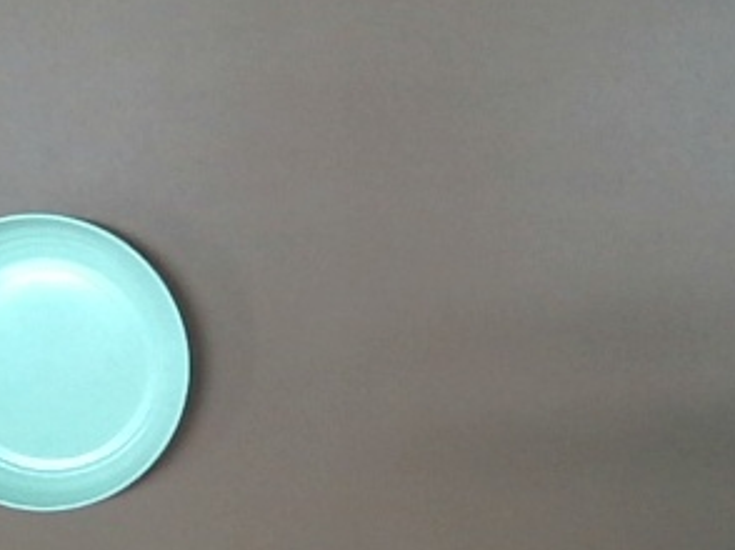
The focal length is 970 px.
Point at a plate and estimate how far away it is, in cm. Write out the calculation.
Location: (38, 338)
Endpoints: (40, 216), (40, 508)
Size in pixels = 508 - 216 = 292 px
True size ≈ 19.7 cm
Depth = focal length · true size / size in pixels = 970 · 19.7 / 292 = 65.4 cm
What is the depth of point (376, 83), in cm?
64.3
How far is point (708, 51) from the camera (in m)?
0.636
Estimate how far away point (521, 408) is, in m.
0.663
